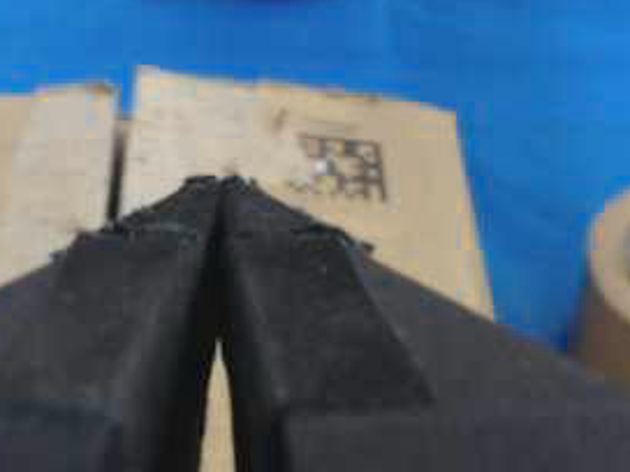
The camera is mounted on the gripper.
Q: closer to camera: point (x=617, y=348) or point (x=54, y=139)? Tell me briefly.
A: Closer: point (x=54, y=139)
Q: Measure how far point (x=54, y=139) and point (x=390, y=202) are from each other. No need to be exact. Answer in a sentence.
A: It's about 10 cm.
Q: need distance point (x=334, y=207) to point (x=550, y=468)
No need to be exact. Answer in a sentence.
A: The distance is about 34 cm.
